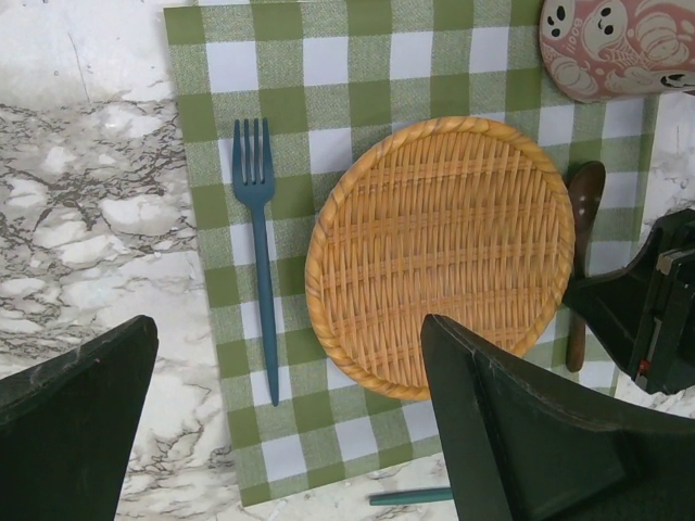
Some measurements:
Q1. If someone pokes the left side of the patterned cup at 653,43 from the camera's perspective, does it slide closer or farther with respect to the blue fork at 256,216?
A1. farther

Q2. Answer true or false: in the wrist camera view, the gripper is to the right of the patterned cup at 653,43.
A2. false

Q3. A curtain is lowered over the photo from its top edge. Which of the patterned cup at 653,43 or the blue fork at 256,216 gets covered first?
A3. the patterned cup

